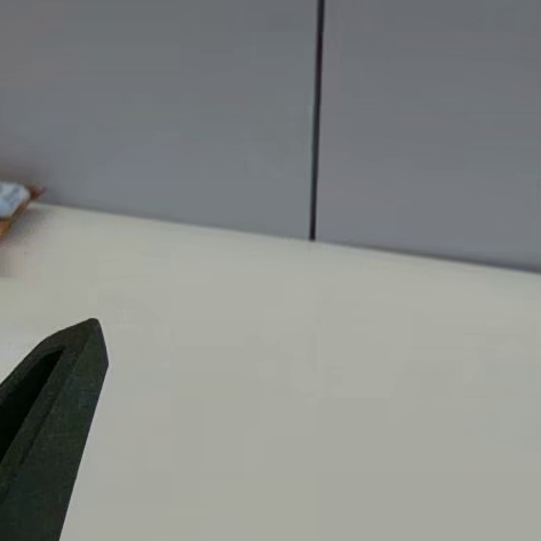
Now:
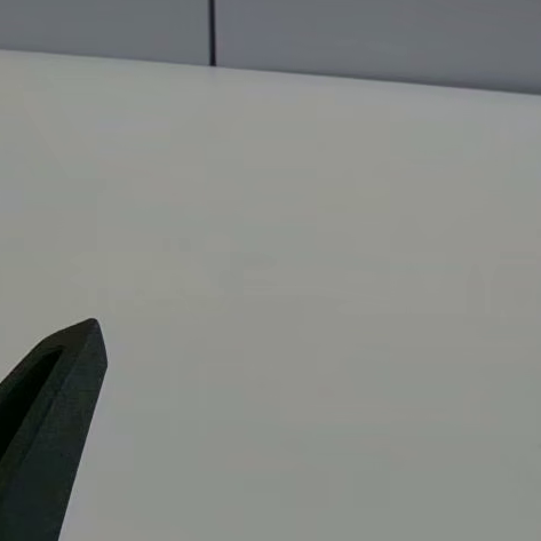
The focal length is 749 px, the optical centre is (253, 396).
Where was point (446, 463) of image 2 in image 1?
out of view
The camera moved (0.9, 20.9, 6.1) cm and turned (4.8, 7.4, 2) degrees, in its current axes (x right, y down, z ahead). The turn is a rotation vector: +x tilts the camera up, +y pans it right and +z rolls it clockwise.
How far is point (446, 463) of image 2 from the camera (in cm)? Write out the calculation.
In image 1: out of view, so can't triangulate
Estimated depth ~ 30.1 cm
